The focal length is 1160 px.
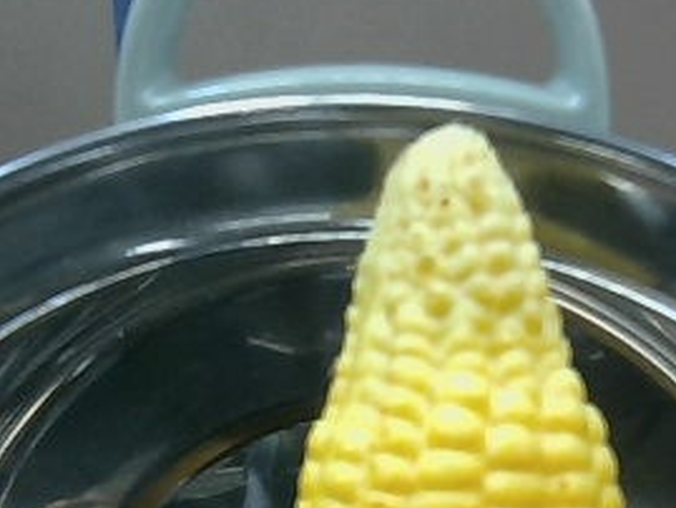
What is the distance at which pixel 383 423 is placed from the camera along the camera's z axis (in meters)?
0.129

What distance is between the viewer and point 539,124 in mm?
155

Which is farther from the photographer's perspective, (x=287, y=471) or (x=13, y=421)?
(x=287, y=471)

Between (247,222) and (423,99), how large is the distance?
0.102ft

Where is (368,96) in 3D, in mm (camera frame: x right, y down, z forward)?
(4, -21, 156)

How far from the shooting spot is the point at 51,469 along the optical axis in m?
0.245

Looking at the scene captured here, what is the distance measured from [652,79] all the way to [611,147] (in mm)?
142

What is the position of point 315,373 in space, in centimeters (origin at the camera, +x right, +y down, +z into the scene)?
(-0.5, 2.6, 25.4)

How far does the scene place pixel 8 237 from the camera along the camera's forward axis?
0.163 meters

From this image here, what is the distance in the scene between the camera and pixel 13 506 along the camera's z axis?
0.799 feet

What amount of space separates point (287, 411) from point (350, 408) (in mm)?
127

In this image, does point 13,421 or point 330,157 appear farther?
point 13,421

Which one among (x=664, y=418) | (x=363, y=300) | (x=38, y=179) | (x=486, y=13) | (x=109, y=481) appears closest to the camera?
(x=363, y=300)

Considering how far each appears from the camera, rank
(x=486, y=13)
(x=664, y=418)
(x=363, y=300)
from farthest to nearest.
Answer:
(x=486, y=13)
(x=664, y=418)
(x=363, y=300)

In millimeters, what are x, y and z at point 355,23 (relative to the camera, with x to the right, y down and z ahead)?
(4, -56, 292)

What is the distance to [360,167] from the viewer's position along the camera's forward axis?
0.161m

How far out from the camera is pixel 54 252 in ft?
0.545

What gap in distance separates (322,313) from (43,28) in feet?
0.362

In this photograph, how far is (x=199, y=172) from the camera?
0.160 meters

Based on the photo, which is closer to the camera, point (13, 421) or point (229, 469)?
point (13, 421)

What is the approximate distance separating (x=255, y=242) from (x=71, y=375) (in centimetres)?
7.7

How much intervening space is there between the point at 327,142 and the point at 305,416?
0.114m

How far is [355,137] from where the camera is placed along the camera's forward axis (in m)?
0.157
